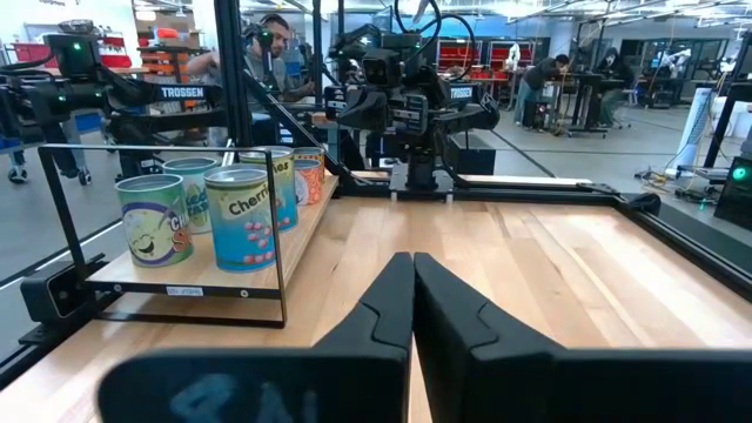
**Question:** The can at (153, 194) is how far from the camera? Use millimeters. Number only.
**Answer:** 380

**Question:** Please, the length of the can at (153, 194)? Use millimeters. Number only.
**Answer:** 100

